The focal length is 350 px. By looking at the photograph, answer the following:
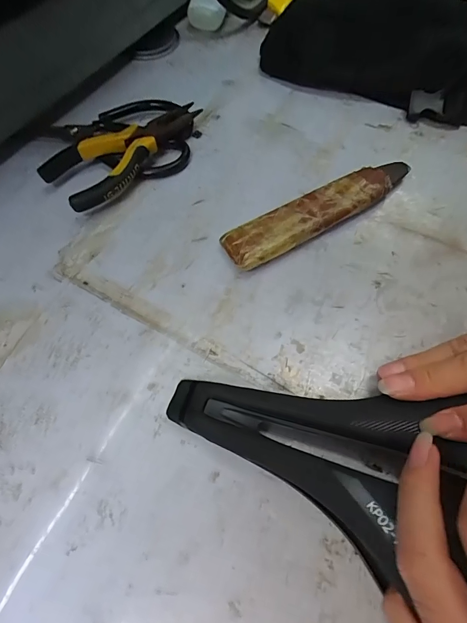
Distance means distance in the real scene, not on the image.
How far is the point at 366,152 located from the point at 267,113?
0.115 meters

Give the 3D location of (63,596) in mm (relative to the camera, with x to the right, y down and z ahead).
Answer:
(-94, 157, 195)

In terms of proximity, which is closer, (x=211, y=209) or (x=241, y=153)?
(x=211, y=209)

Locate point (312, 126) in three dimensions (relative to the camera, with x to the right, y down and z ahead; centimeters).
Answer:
(8.4, -19.7, 37.7)

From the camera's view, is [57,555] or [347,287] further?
[347,287]

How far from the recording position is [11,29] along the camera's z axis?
443 millimetres

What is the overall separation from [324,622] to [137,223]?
0.302 metres

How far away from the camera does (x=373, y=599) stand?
0.628ft

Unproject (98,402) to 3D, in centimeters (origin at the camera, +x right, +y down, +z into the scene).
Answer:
(-9.2, 6.2, 24.1)

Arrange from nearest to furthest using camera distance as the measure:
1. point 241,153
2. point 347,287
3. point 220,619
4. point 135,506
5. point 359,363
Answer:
1. point 220,619
2. point 135,506
3. point 359,363
4. point 347,287
5. point 241,153

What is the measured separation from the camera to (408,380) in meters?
0.213

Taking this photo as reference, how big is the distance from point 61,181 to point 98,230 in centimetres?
7.7

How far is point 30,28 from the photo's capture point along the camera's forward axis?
437 mm

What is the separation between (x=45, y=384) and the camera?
24.9 centimetres

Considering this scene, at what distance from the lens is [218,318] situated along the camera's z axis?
269 millimetres

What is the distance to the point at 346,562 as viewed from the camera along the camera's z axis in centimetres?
19.9

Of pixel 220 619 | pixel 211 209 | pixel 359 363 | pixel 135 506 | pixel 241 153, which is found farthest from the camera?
pixel 241 153

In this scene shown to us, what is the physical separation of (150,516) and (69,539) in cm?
4.8

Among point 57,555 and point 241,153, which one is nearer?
point 57,555

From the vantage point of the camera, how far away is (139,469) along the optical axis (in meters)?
0.223

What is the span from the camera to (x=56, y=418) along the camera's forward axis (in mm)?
238

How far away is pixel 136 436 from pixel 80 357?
0.238ft

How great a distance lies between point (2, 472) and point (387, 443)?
0.237m
